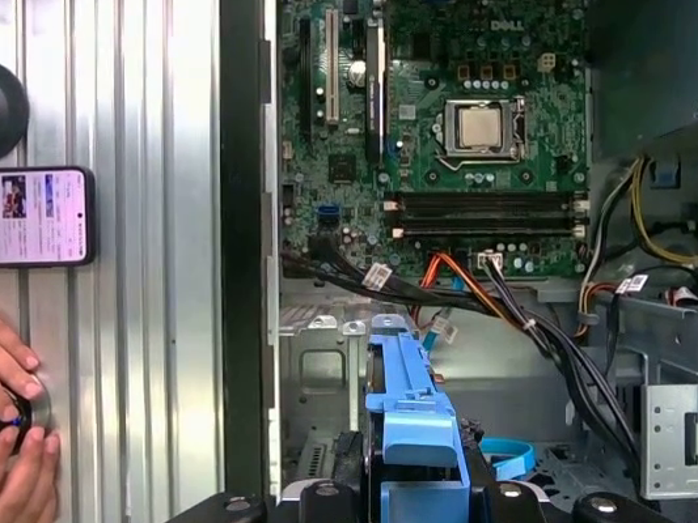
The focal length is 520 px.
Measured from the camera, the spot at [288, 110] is 40.8 cm away.
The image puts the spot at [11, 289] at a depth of 43.6 cm.
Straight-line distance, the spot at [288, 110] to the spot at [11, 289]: 27.1 cm.
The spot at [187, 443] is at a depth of 43.7 cm.
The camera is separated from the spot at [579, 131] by 40.4 cm.
